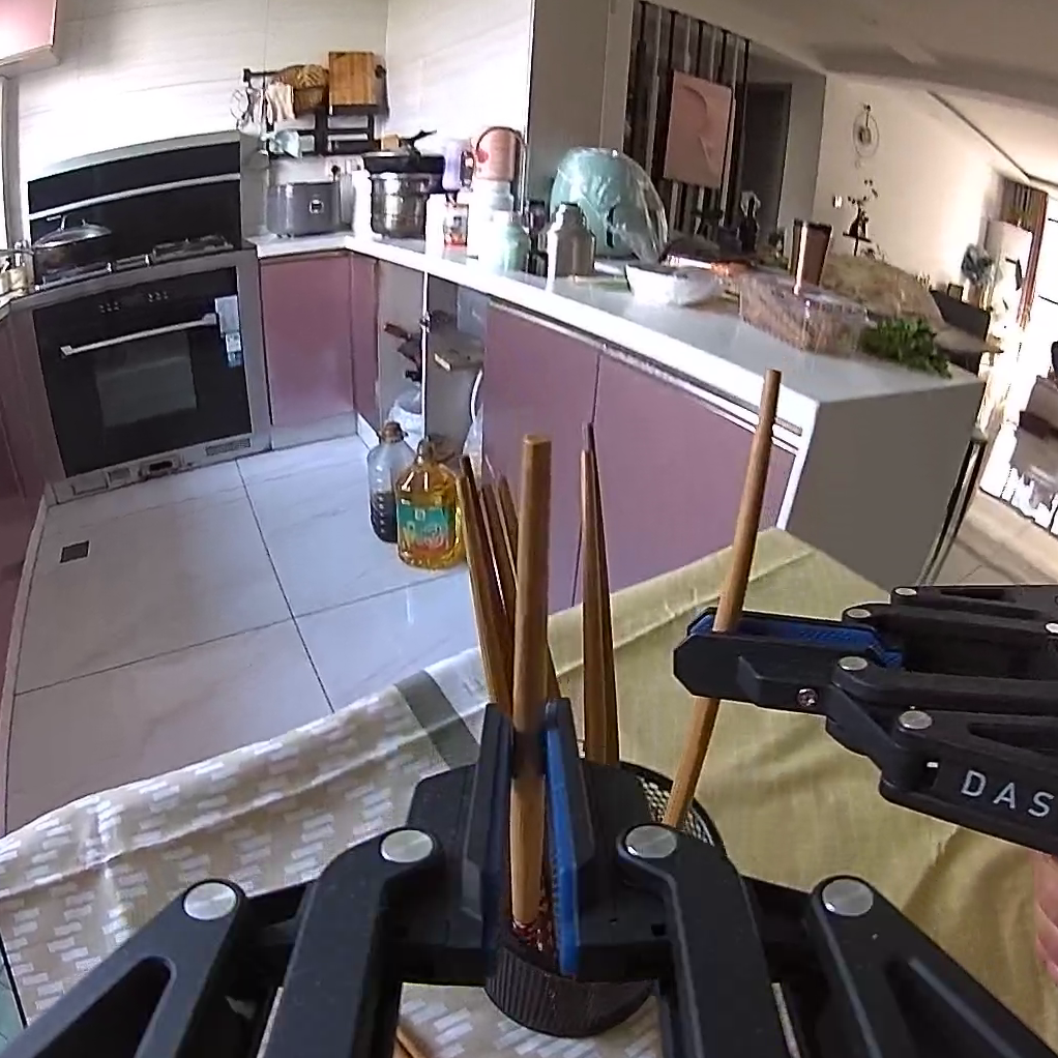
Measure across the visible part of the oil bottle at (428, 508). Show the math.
True size ~ 35.4 cm
Endpoints: (426, 439), (430, 568)
Apparent size = sqrt((430 - 426)**2 + (568 - 439)**2) = 129 px
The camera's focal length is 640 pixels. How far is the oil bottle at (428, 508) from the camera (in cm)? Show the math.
Depth = focal length * true size / apparent size = 640 * 35.4 / 129 = 175.6 cm
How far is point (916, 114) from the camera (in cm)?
348.5
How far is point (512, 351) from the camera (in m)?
1.255
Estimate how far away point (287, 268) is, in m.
1.950
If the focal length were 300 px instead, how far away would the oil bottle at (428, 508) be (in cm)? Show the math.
Depth = focal length * true size / apparent size = 300 * 35.4 / 129 = 82.3 cm
